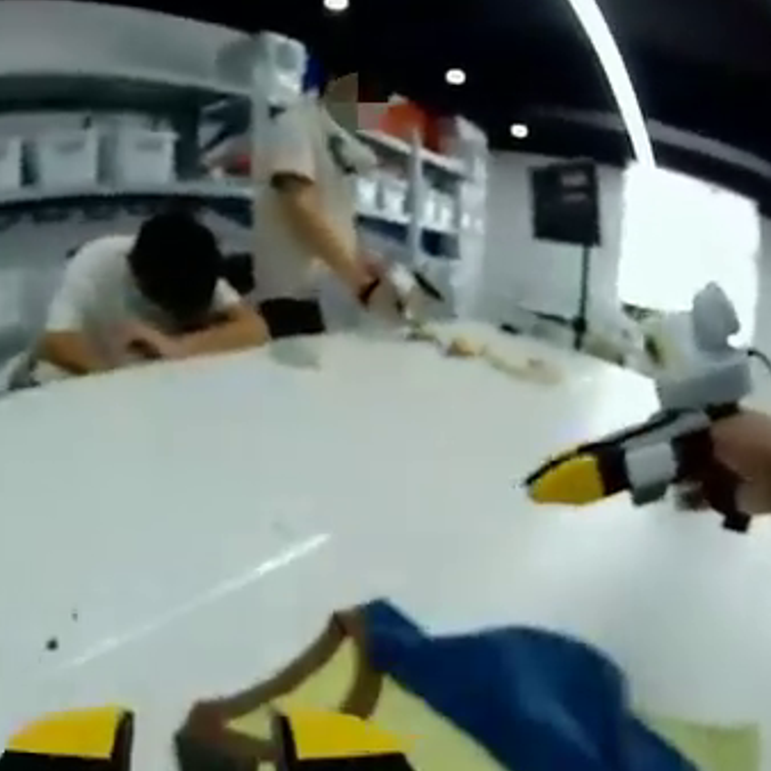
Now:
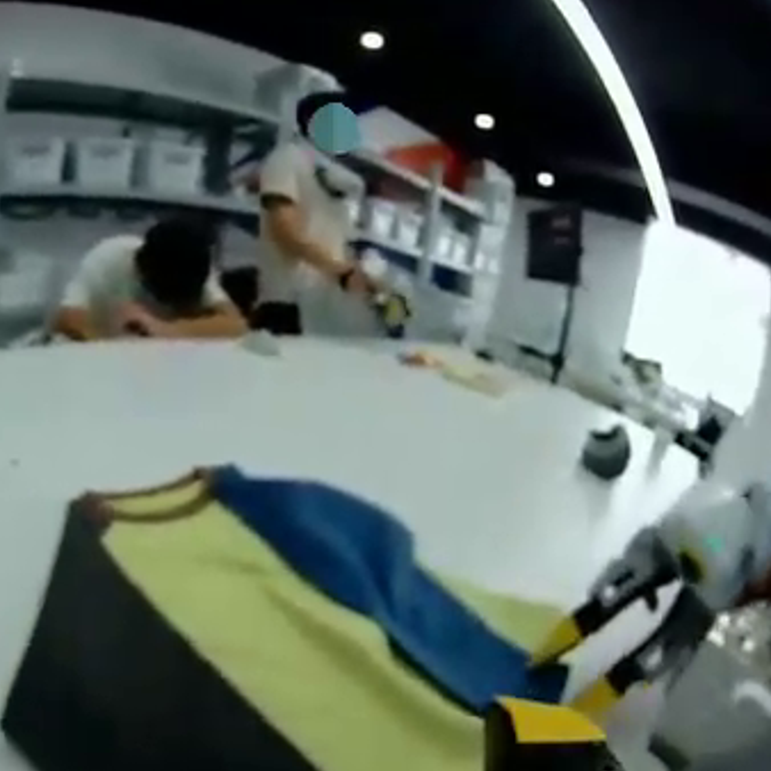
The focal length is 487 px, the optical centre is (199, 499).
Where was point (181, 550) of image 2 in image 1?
out of view
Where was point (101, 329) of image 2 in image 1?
[100, 353]
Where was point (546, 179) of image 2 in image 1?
[520, 130]
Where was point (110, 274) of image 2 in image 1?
[103, 288]
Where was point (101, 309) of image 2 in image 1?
[96, 328]
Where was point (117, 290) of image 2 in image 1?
[112, 306]
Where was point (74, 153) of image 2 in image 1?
[32, 154]
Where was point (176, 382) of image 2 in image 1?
[226, 429]
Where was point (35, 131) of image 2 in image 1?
out of view
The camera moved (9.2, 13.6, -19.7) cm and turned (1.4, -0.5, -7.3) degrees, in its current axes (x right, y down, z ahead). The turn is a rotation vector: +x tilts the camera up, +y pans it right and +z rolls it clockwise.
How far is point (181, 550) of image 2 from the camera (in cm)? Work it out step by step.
Same point in image 1: out of view, so can't triangulate
Estimated depth ≈ 40.1 cm
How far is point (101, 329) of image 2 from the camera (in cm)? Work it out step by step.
Same point in image 1: (100, 353)
Lens distortion: too large to triangulate
Estimated depth ≈ 125.5 cm
